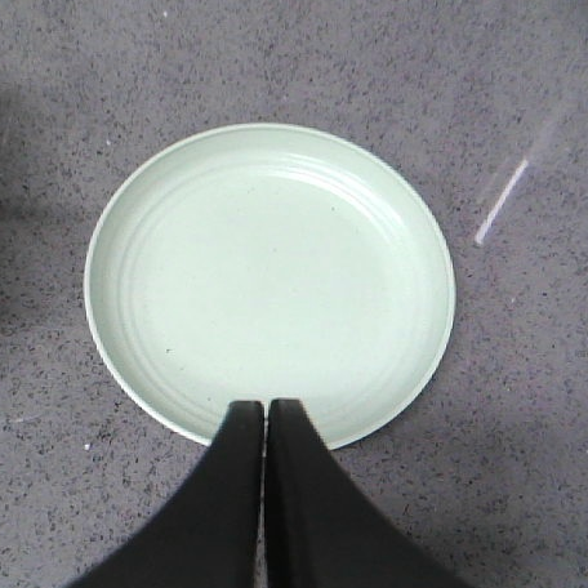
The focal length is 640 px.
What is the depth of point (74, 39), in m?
0.442
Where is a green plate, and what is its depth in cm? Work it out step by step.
Position in the image: (266, 263)
Edges: (85, 279), (454, 290)
Span in pixels = sqrt((454 - 85)**2 + (290 - 279)**2) = 369 px
Physical span ~ 19.6 cm
Depth = focal length * physical span / span in pixels = 640 * 19.6 / 369 = 34.0 cm
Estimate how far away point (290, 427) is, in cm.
10.4
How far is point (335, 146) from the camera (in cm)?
38.2
